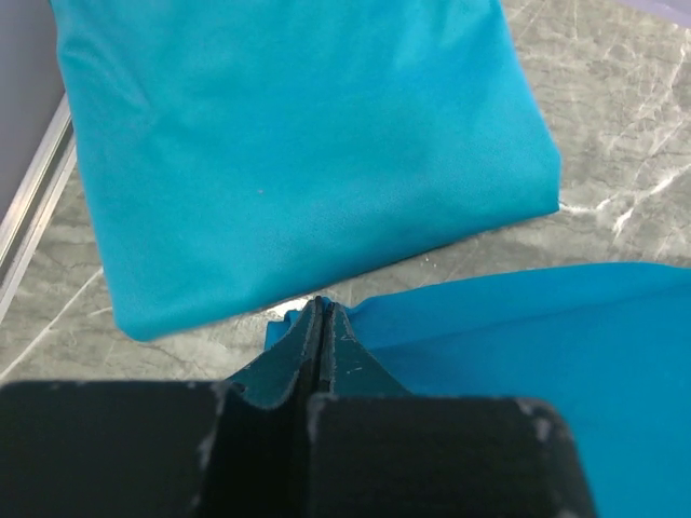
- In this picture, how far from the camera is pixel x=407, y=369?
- 22.5 centimeters
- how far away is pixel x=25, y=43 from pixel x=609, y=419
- 39.5 centimeters
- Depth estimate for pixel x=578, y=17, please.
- 28.5 centimeters
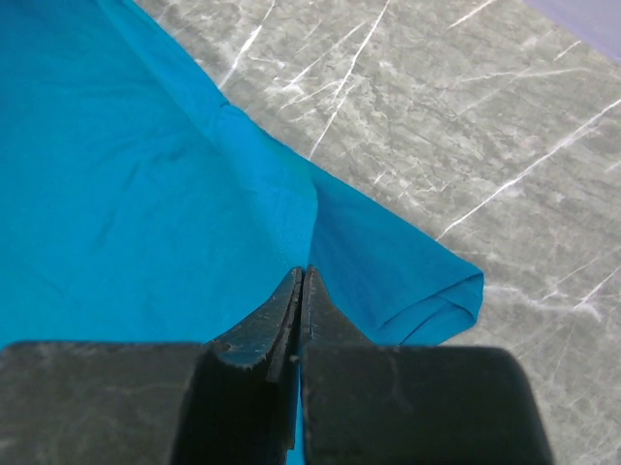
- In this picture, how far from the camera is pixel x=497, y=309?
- 32.8 centimeters
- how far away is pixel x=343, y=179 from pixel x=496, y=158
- 13.8 centimeters
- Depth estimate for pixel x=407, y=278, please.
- 32.8 centimeters
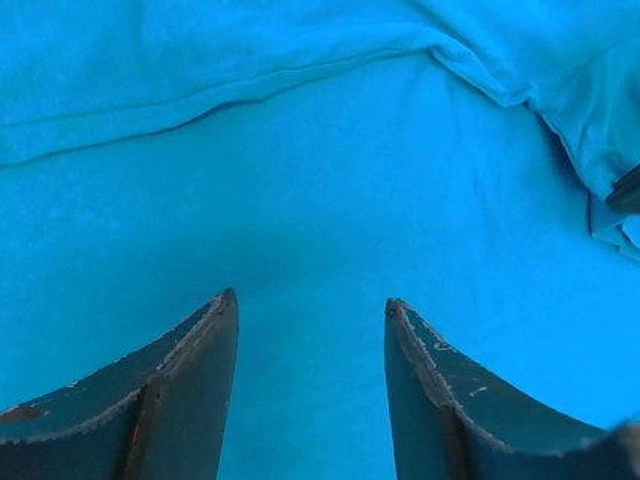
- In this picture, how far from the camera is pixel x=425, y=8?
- 30.1 centimeters
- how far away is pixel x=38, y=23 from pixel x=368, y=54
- 14.7 centimeters
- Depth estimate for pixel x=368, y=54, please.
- 28.8 centimeters
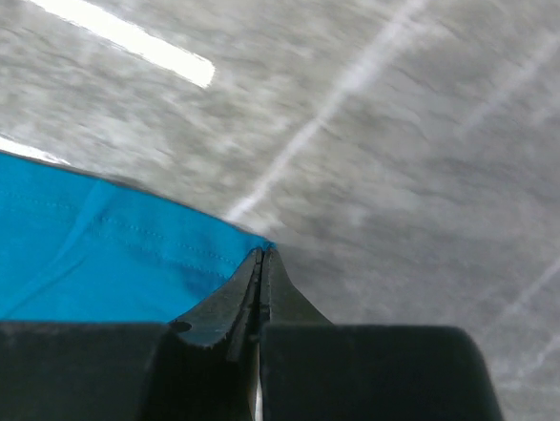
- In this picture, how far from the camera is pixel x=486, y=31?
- 12.6 centimeters
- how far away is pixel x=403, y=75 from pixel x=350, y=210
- 5.2 centimeters
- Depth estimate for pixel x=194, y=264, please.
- 15.3 centimeters
